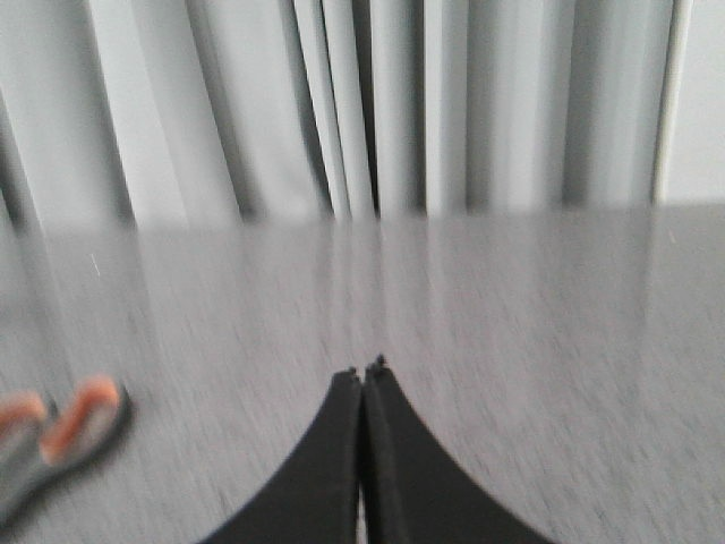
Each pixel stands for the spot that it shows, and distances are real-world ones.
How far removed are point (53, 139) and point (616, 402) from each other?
659 millimetres

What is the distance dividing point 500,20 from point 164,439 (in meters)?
0.574

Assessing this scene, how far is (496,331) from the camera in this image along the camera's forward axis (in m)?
0.377

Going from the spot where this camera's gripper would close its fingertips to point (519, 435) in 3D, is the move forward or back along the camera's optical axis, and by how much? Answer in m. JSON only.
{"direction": "forward", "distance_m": 0.155}

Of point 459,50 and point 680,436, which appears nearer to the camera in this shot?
point 680,436

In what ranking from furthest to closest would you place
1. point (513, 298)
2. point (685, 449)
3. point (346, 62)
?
point (346, 62), point (513, 298), point (685, 449)

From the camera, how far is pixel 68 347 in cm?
39.5

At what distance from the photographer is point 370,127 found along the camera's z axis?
26.50 inches

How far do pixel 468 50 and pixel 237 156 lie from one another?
1.029 feet

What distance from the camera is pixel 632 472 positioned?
0.245 meters

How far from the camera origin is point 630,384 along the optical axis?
1.009ft

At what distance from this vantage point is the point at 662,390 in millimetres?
301

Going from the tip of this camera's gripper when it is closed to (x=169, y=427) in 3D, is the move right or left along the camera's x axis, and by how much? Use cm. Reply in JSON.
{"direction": "left", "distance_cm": 10.6}

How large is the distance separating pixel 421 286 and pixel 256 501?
0.393 meters

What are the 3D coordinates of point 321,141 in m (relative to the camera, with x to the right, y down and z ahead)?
(-0.054, -0.142, 0.660)

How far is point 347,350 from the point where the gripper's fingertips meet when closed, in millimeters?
248

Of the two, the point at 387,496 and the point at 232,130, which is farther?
the point at 232,130

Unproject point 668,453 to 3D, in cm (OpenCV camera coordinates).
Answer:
(13.7, 8.8, 25.5)

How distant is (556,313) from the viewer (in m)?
0.398

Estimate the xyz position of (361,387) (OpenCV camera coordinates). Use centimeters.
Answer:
(-0.1, 2.3, 10.3)

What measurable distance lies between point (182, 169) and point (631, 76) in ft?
1.764

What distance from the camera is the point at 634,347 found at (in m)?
0.346

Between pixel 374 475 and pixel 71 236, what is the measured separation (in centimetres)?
67.9

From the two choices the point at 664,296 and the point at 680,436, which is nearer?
the point at 680,436

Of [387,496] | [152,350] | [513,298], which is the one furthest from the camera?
[513,298]

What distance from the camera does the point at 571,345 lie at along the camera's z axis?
13.88 inches

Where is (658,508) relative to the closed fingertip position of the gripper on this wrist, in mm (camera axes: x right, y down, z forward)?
(117, 68, 108)
